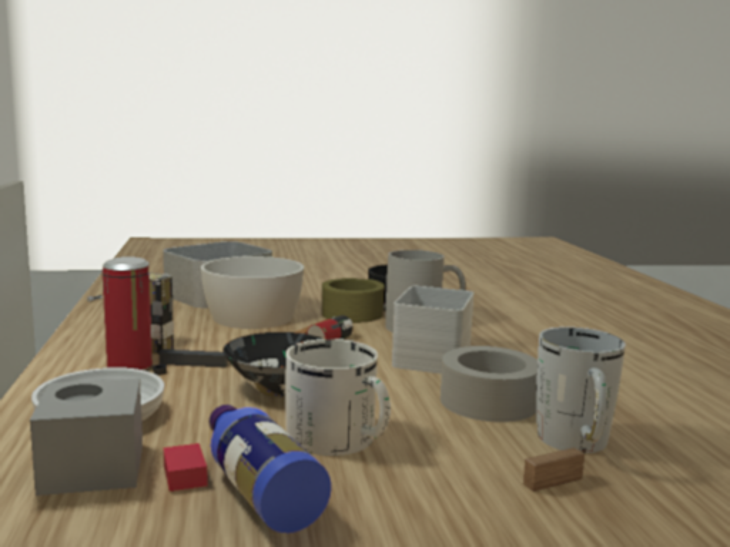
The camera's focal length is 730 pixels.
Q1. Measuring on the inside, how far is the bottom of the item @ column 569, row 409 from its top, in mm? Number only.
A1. 100

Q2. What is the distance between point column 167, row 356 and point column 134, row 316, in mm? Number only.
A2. 76

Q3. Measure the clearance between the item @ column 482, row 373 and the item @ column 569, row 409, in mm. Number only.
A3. 19

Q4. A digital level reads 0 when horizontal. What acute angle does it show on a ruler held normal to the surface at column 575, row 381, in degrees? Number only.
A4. 2

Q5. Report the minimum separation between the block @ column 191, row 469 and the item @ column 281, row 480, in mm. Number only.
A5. 7

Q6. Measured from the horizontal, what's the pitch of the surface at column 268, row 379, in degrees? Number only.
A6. 51

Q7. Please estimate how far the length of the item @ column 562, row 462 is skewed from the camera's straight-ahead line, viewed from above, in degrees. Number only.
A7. 63

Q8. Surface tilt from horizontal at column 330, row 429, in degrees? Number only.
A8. 89

